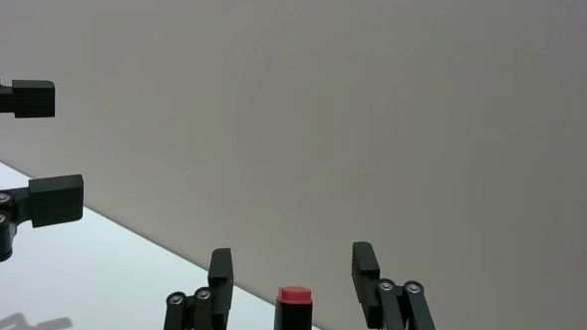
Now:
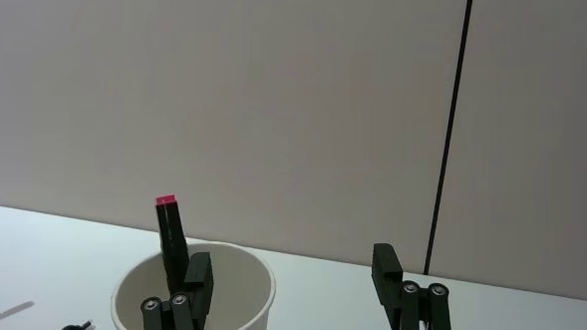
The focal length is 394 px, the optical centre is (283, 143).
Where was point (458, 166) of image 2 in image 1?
out of view
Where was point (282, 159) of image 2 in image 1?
[396, 237]
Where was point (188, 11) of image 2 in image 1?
[338, 26]
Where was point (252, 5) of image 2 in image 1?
[426, 40]
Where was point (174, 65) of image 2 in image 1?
[297, 85]
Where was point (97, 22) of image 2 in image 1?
[218, 9]
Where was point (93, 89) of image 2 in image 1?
[186, 84]
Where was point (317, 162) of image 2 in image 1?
[442, 256]
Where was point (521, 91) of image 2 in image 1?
out of view
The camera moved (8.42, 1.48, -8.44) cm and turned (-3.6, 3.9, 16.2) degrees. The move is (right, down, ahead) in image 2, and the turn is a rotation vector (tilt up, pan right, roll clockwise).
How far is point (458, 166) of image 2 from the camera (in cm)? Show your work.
Same point in image 1: out of view, so can't triangulate
Estimated depth ≈ 36.0 cm
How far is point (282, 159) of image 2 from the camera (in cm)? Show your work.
Same point in image 1: (396, 237)
Lens distortion: small
With the camera's turn undone = (396, 237) rotated by (3.6, -3.9, -16.2) degrees = (384, 180)
Parallax in x = 384 − 282 = 102 px
Pixels from centre = 384 − 283 = 101 px
Depth = (focal length × move right − pixels from centre × move ahead) ÷ parallax = (394 × 8.42 − 101 × (-8.44)) ÷ 102 = (3317.48 − (-852.44)) ÷ 102 = 4169.92 ÷ 102 = 40.9 cm
